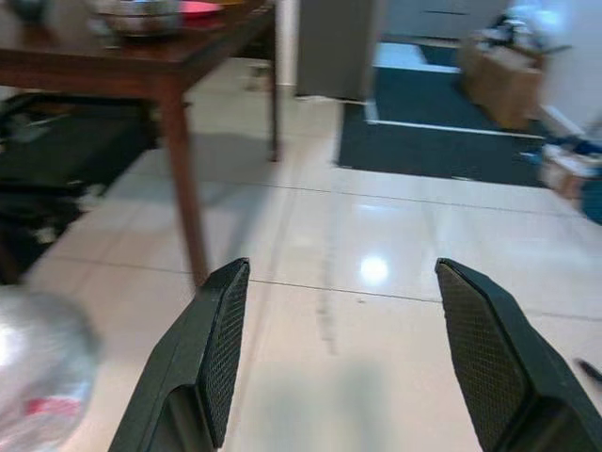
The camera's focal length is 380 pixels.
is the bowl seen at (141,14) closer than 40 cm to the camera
no
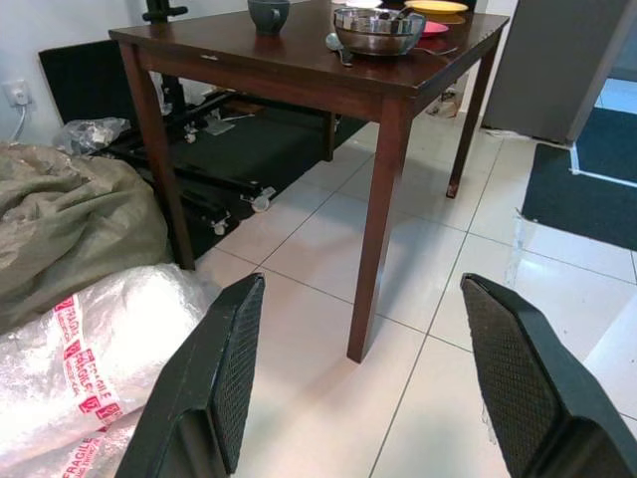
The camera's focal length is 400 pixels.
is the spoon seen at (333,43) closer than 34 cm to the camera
no
